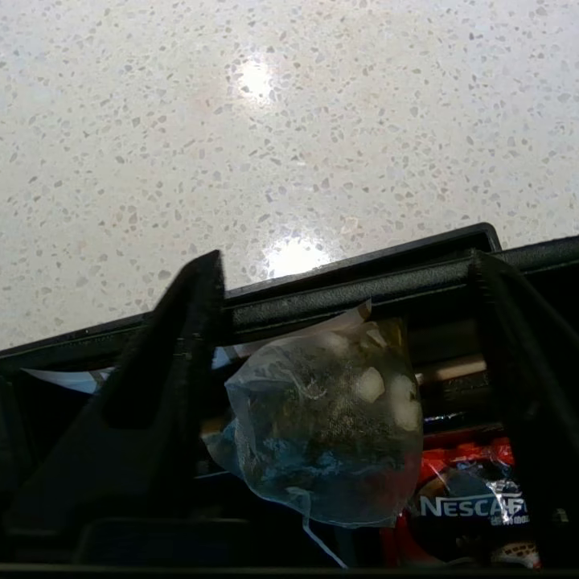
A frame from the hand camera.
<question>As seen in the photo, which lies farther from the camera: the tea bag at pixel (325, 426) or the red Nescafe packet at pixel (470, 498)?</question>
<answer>Between the tea bag at pixel (325, 426) and the red Nescafe packet at pixel (470, 498), the greater distance from the camera belongs to the red Nescafe packet.</answer>
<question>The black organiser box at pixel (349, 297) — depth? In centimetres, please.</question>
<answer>The camera is separated from the black organiser box at pixel (349, 297) by 12.8 centimetres.</answer>
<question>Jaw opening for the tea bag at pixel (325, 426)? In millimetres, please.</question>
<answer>In reality, the tea bag at pixel (325, 426) is 47 millimetres wide.</answer>
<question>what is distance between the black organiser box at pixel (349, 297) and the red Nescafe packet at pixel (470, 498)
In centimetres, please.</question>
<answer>From the black organiser box at pixel (349, 297) to the red Nescafe packet at pixel (470, 498) it is 7.7 centimetres.</answer>
